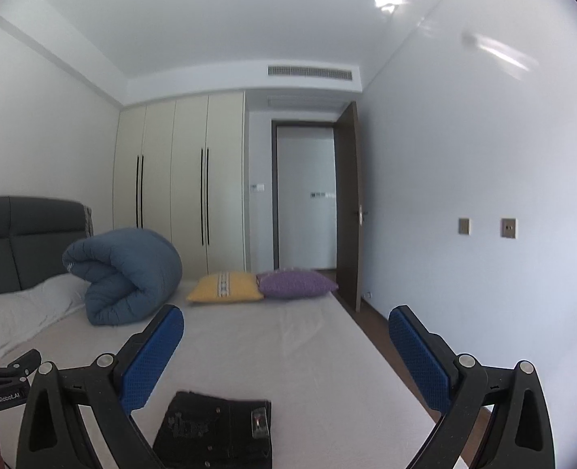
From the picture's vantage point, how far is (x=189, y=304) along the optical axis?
48.53 inches

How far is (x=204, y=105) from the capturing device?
2.530 meters

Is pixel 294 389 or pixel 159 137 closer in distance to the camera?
pixel 294 389

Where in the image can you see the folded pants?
(215, 436)

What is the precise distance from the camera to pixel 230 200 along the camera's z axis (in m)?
2.627

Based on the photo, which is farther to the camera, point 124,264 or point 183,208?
point 183,208

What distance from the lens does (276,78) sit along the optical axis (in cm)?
267.7

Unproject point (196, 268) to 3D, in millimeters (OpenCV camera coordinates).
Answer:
(-1031, 379, 2674)

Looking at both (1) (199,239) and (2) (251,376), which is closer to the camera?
(2) (251,376)

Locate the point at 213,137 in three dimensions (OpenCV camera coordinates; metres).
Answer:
(-0.818, -1.068, 2.559)

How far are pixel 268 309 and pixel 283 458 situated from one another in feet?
2.780

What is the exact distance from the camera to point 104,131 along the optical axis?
2.261 metres

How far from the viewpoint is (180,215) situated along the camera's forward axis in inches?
102.06

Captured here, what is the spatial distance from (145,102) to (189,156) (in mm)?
1112

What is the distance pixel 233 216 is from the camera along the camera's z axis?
2649mm

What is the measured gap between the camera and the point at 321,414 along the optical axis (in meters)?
0.477

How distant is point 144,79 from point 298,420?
3.744 m

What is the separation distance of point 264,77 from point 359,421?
3261 millimetres
